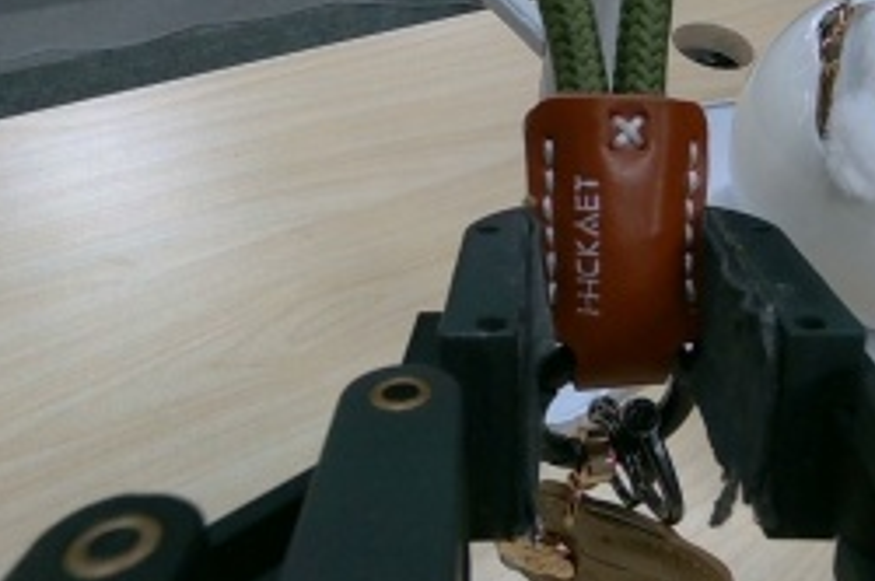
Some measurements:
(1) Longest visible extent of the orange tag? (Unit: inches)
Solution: 1.3
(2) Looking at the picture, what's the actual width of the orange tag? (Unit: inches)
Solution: 0.7
